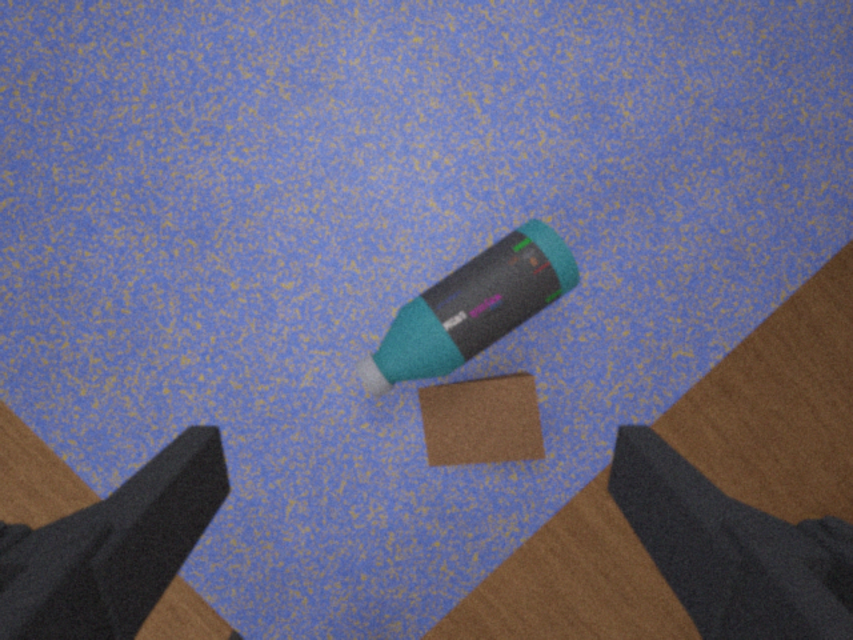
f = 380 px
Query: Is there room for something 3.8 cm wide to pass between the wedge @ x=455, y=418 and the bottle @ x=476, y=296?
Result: No
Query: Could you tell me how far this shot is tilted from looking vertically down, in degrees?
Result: 4
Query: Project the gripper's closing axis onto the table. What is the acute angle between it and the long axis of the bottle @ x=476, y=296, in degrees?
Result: 34
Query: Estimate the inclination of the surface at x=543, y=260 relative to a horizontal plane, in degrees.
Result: 5
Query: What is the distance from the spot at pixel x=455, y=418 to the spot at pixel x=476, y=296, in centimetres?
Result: 10.6
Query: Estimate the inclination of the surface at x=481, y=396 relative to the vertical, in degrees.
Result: 77
